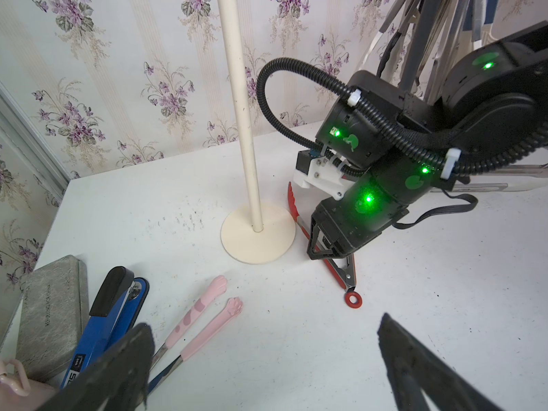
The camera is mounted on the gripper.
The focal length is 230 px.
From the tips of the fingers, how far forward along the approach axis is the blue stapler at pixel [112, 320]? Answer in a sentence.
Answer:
Depth-wise, along the approach, the blue stapler at pixel [112, 320] lies in front of the fingers by 14.2cm.
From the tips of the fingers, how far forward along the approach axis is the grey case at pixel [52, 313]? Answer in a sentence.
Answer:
Depth-wise, along the approach, the grey case at pixel [52, 313] lies in front of the fingers by 15.4cm.
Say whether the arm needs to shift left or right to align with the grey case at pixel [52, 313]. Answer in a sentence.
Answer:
The side of the gripper that the grey case at pixel [52, 313] is on is the left.
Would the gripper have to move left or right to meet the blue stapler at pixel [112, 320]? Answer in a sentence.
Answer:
The side of the gripper that the blue stapler at pixel [112, 320] is on is the left.
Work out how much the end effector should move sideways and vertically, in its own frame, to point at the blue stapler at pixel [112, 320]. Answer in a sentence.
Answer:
The alignment correction needed for the blue stapler at pixel [112, 320] in the gripper's own frame is 20.2cm left and 17.8cm down.
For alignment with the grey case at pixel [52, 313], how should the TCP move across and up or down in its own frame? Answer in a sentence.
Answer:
The alignment correction needed for the grey case at pixel [52, 313] in the gripper's own frame is 29.3cm left and 18.1cm down.
